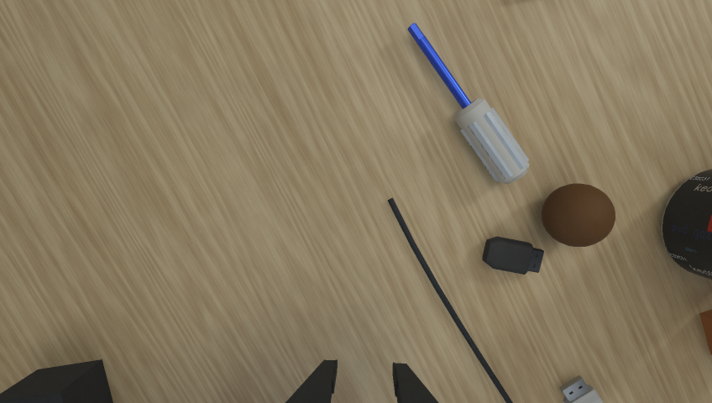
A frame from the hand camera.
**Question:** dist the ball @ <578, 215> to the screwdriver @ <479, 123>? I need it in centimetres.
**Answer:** 7.8 centimeters

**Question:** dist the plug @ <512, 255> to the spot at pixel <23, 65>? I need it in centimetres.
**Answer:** 34.7 centimeters

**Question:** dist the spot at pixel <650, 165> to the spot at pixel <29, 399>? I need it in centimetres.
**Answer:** 42.6 centimeters

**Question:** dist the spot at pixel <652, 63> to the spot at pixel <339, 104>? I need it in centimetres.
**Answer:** 20.5 centimeters

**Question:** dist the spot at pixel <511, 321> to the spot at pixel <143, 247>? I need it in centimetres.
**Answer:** 26.3 centimeters

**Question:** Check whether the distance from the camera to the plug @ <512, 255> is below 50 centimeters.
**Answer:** yes

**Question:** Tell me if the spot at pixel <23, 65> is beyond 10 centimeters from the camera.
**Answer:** yes

